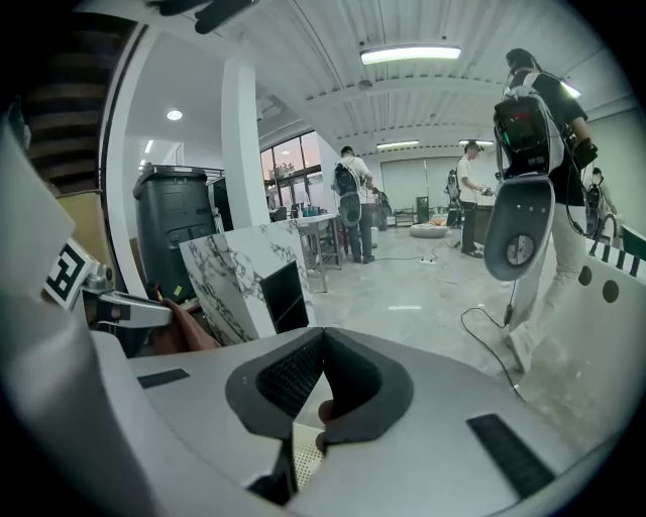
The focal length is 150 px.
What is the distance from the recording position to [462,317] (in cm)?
84.6

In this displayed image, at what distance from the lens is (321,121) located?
2695mm

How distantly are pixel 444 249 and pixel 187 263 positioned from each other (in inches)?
126.72

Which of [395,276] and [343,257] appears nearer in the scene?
[395,276]

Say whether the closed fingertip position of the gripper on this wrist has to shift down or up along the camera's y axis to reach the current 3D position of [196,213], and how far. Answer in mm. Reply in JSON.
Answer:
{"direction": "up", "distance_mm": 339}

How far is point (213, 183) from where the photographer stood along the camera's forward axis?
1233 mm

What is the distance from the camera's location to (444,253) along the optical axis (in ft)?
6.88

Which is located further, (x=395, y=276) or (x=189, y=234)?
(x=395, y=276)

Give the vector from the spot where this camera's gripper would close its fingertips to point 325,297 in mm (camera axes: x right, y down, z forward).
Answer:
(9, 401, 1391)

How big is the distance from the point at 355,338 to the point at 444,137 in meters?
5.79

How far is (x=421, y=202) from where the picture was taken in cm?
449.8

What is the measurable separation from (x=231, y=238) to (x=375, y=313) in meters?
1.11

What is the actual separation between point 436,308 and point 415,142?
4.47 m

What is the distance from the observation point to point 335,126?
311.6cm

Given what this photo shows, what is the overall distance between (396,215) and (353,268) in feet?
12.34

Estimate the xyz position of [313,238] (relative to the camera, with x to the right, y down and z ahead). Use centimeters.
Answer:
(-16.3, -18.4, 208.5)

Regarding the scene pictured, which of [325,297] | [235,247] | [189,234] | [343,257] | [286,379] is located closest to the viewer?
[286,379]

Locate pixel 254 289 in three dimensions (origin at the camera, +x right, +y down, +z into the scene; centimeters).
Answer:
(-26.4, 13.9, 53.6)

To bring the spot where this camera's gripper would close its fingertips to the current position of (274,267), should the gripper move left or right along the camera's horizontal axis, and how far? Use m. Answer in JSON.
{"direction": "left", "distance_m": 0.216}

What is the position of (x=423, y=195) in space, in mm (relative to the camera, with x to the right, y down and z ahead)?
(3268, -1891, 4424)

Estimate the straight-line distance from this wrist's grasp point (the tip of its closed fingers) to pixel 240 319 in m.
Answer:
0.58

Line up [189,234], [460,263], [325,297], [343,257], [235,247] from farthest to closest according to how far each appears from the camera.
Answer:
[343,257] → [460,263] → [325,297] → [189,234] → [235,247]

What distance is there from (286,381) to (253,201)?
123.7 cm

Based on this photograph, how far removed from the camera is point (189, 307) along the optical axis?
791mm

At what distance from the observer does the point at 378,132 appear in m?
3.44

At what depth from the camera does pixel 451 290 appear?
119.3 cm

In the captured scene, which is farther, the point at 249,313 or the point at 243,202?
the point at 243,202
